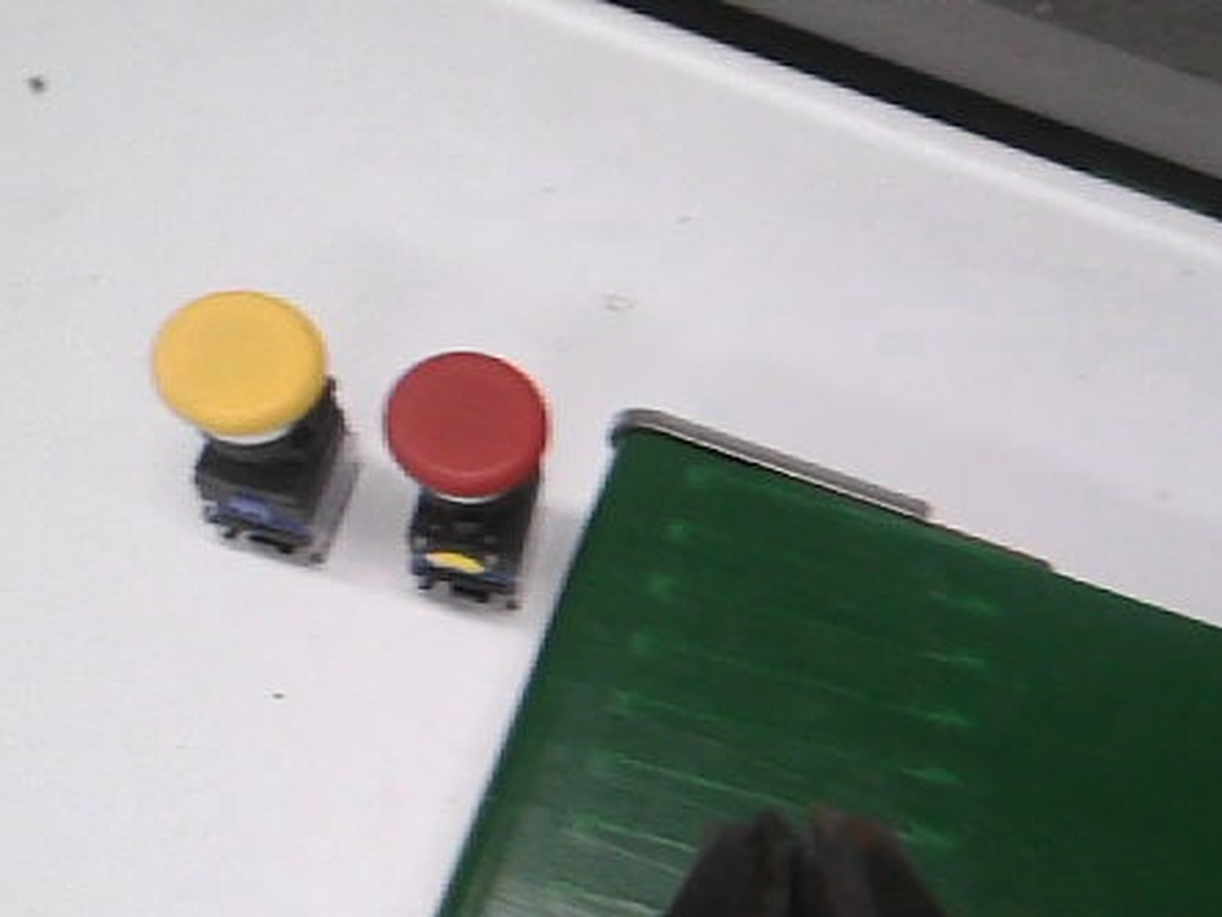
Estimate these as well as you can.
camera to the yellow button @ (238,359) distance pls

0.311m.

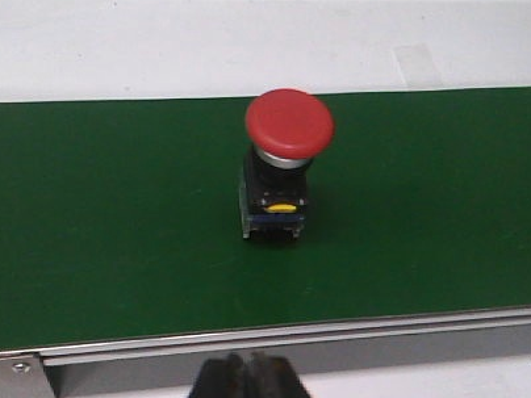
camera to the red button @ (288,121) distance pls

0.271m.

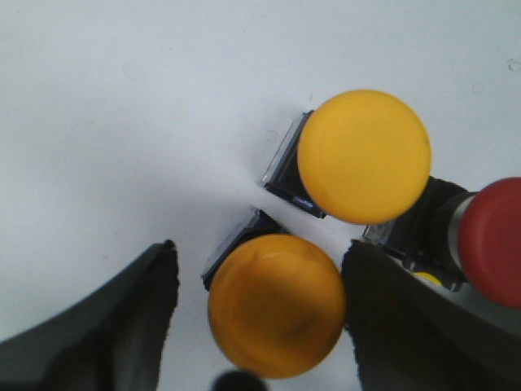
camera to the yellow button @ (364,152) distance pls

0.111m.

